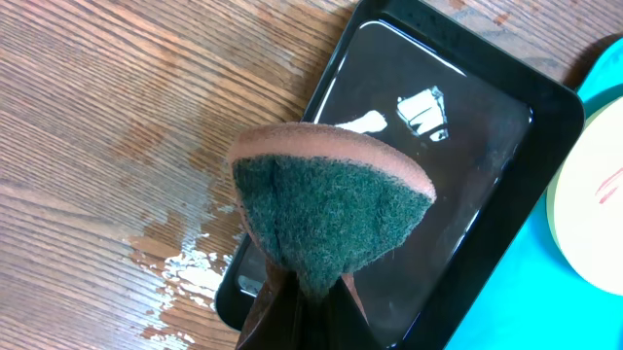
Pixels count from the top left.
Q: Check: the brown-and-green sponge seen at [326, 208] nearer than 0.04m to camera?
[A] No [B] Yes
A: [A]
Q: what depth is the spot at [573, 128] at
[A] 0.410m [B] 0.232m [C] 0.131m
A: [B]
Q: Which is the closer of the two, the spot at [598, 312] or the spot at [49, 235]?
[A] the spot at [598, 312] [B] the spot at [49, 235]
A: [B]
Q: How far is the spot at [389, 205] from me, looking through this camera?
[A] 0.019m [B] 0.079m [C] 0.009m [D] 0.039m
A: [B]
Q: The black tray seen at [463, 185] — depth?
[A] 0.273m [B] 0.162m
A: [A]
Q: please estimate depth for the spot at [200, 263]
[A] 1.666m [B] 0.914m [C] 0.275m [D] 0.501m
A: [C]
